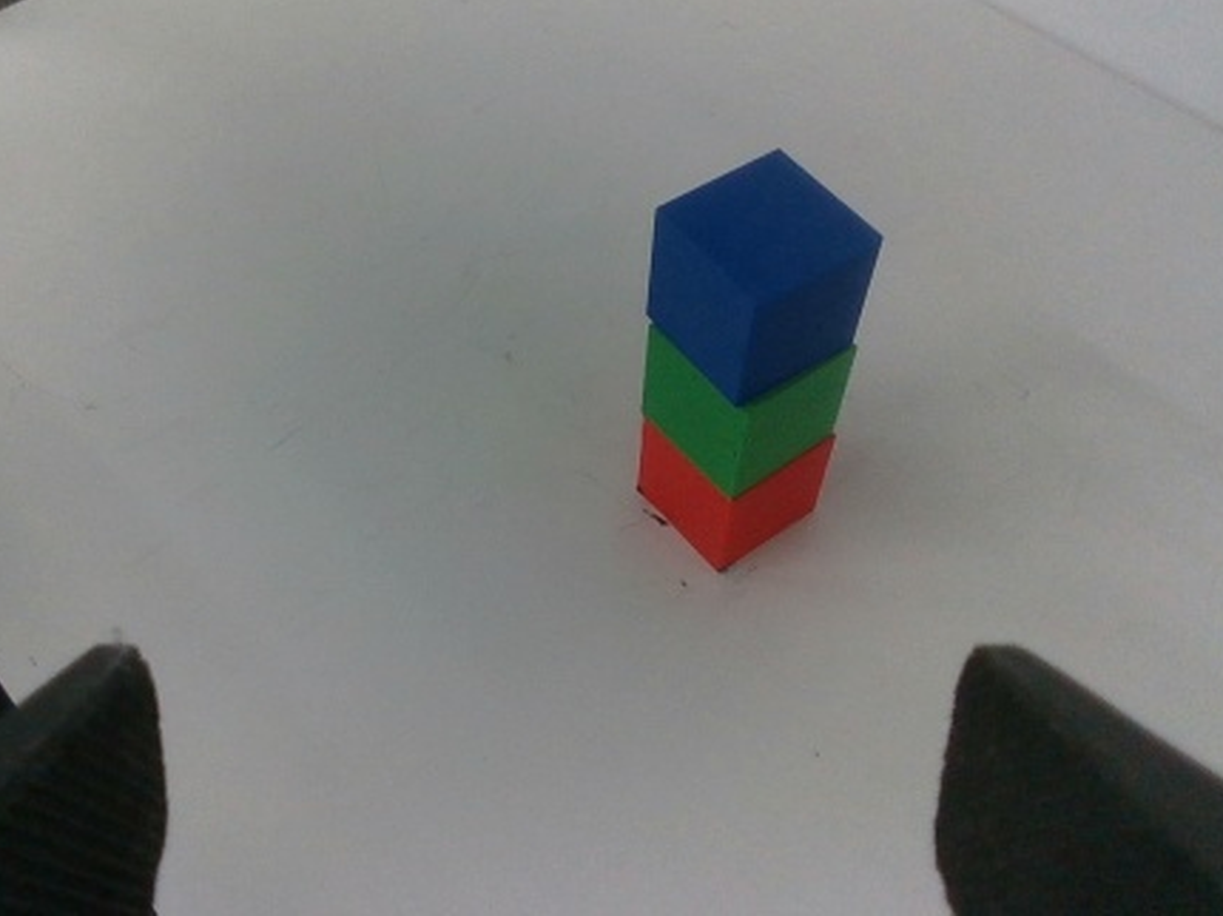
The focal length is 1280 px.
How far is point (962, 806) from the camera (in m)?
0.115
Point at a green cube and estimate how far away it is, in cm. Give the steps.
Pixel: (740, 442)
Opposite edges: (645, 408), (835, 424)
Size in pixels = sqrt((835 - 645)**2 + (424 - 408)**2) = 191 px
Physical size ~ 6.6 cm
Depth = focal length * physical size / size in pixels = 1280 * 6.6 / 191 = 44.2 cm
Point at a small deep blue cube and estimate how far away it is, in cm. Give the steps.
Pixel: (763, 246)
Opposite edges: (682, 196), (837, 351)
Size in pixels = sqrt((837 - 682)**2 + (351 - 196)**2) = 219 px
Physical size ~ 7.2 cm
Depth = focal length * physical size / size in pixels = 1280 * 7.2 / 219 = 42.1 cm
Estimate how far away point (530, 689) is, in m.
0.466
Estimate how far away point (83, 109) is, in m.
0.663
